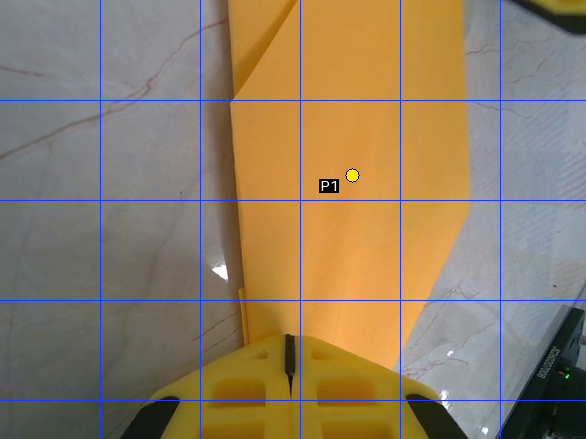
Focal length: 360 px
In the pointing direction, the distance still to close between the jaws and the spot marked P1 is 1 inch.
